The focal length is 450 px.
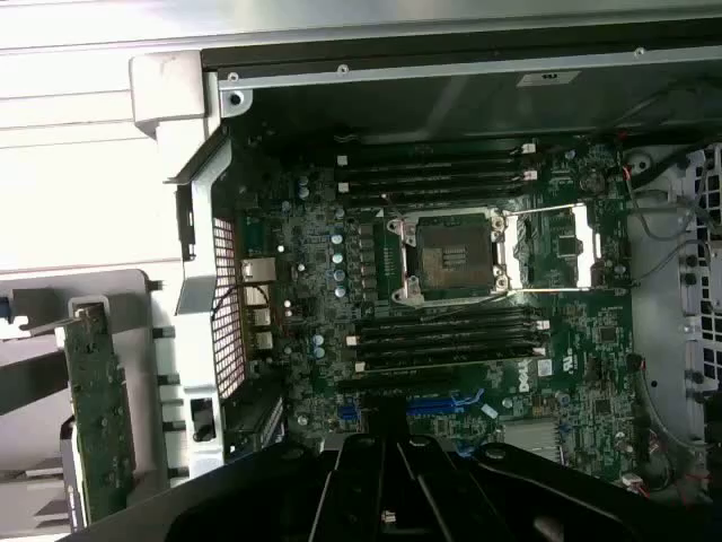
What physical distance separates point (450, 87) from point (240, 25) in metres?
0.21

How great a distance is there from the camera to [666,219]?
368 mm

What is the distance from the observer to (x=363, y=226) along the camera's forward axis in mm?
347

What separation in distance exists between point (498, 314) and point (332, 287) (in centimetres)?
13.3

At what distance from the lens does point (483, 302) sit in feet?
1.16

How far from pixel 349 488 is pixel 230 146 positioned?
0.18 m

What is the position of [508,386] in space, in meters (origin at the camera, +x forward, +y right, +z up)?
(0.356, 0.119, -0.089)

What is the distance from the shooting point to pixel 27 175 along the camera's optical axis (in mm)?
364

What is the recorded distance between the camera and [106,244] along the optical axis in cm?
36.6

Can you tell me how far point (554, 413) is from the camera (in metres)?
0.36

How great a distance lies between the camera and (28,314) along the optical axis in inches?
13.13

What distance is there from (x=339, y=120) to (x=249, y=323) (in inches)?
6.20

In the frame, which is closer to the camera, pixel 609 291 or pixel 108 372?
pixel 108 372

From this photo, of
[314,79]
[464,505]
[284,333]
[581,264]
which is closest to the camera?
[464,505]

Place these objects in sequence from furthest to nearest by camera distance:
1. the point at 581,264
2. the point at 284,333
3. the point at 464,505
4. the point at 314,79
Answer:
the point at 284,333, the point at 581,264, the point at 314,79, the point at 464,505

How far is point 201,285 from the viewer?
0.21 metres

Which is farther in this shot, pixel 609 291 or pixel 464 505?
pixel 609 291

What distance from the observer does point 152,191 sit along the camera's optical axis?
36.5 cm

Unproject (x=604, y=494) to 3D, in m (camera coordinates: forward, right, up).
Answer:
(0.085, 0.047, -0.042)

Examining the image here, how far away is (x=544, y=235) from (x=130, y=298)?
1.099 feet

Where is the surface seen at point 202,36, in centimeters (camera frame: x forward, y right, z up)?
(36.3, -13.0, 19.8)

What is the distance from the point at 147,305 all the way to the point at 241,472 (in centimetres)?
31.1

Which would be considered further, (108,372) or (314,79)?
(108,372)
